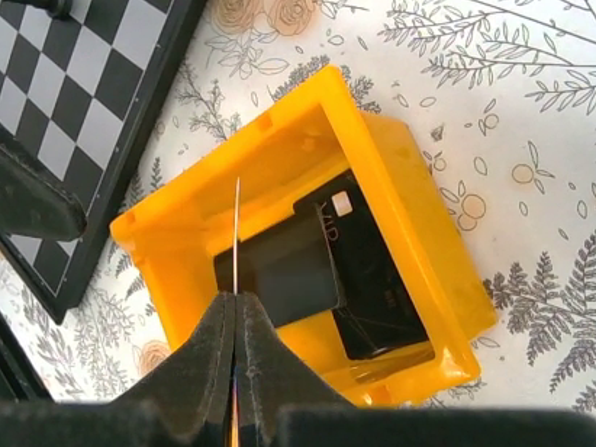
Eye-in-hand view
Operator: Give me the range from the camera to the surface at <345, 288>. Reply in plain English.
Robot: 0.287 m, roughly.
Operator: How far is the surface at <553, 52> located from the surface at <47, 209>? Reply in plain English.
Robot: 0.206 m or so.
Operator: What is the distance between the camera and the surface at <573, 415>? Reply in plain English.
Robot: Roughly 0.036 m.
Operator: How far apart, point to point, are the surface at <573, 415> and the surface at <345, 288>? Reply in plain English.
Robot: approx 0.252 m
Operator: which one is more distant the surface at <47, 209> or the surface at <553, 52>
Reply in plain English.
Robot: Probably the surface at <553, 52>.
